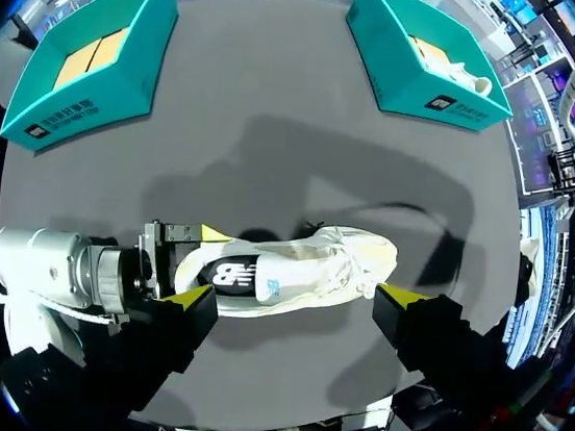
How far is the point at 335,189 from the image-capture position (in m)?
0.330

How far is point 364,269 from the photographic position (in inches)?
10.14

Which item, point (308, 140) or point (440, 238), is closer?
point (308, 140)

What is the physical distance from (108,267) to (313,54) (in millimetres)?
456

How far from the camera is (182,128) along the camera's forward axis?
298 millimetres

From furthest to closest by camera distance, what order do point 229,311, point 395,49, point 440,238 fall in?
point 440,238
point 395,49
point 229,311

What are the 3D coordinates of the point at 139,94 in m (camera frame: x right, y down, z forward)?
(-0.225, -0.179, 0.239)

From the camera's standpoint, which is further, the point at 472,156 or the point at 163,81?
the point at 472,156

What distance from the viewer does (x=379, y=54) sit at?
0.987 ft

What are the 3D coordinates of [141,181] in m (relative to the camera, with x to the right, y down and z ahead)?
(-0.225, -0.050, 0.283)

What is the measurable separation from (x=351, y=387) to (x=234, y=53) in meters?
0.662

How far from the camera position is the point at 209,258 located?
0.214 metres

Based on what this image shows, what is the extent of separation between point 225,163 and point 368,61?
0.343 m

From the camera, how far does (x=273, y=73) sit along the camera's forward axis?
0.327 meters

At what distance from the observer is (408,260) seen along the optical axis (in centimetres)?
34.6

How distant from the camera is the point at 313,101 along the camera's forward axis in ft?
1.096

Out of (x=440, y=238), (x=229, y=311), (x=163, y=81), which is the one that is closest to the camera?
(x=229, y=311)

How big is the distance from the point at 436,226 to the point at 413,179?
108mm

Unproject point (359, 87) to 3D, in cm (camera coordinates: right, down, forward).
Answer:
(13.5, -24.0, 35.1)

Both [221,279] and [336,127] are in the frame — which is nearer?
[221,279]

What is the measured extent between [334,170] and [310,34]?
306mm

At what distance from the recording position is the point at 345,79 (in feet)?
1.140

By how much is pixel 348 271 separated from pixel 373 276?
60mm
